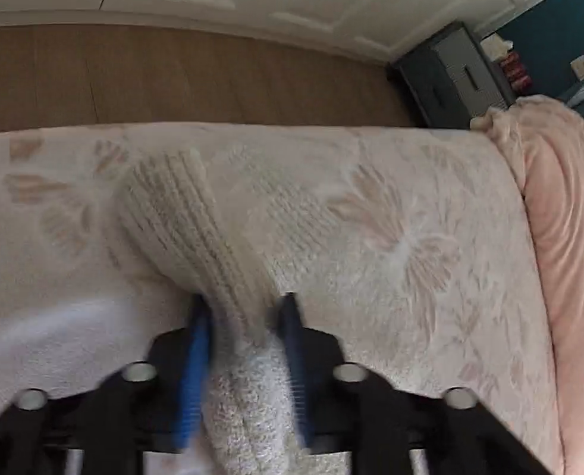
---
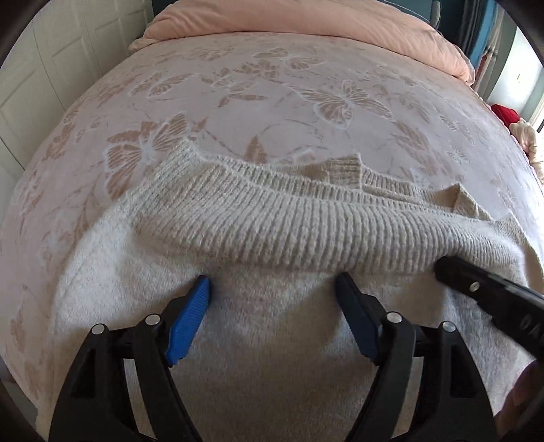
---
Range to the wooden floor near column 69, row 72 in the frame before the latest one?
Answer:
Around 551 millimetres.
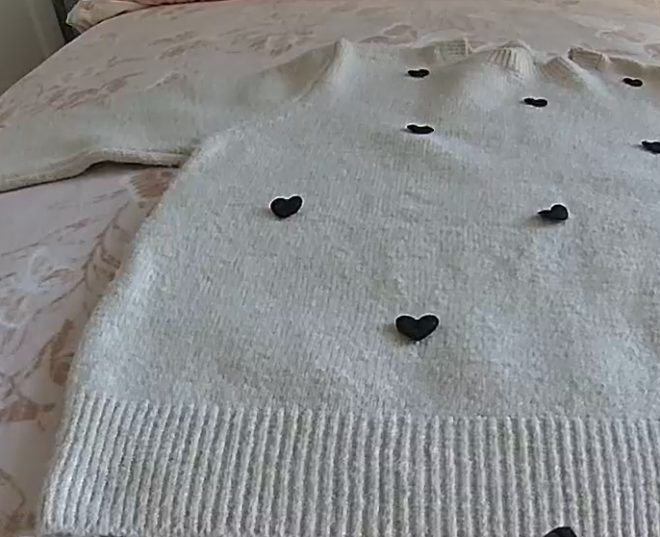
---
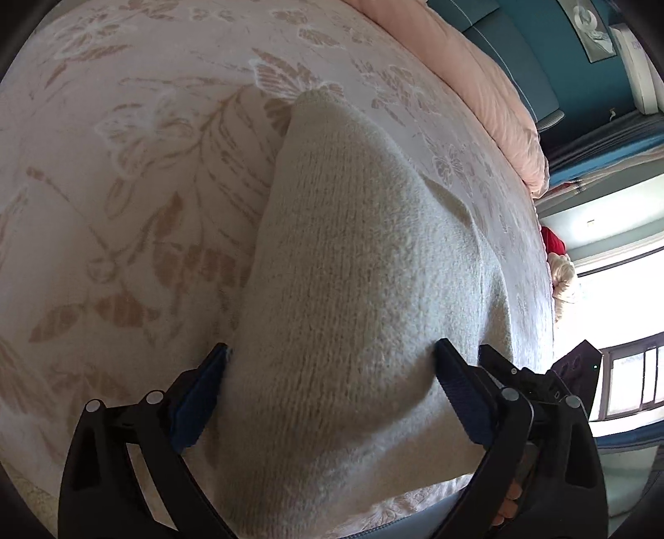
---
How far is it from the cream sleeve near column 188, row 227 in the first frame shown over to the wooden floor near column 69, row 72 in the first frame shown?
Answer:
Approximately 656 millimetres.
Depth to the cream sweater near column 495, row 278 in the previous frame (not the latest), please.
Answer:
Approximately 296 millimetres.
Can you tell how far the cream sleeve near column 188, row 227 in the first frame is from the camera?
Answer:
It's about 118 millimetres away.
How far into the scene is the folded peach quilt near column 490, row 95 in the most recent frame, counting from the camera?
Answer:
682 millimetres or so.
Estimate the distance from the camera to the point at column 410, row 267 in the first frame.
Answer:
It's about 229 millimetres away.
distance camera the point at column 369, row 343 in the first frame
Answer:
182 millimetres.
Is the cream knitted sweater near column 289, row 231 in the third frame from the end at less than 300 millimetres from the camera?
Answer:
Yes.
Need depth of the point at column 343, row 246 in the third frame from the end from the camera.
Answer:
Estimated at 112 millimetres.
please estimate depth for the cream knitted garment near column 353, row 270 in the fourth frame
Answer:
About 106 millimetres from the camera.
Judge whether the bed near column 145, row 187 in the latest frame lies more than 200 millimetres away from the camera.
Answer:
No.
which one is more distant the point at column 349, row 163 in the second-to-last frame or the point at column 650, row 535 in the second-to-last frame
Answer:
The point at column 349, row 163 in the second-to-last frame is deeper.
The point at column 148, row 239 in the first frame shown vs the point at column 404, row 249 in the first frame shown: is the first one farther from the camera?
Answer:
No.
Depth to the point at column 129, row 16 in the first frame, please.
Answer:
646 millimetres, roughly.
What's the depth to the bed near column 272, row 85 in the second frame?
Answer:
Its depth is about 263 millimetres.
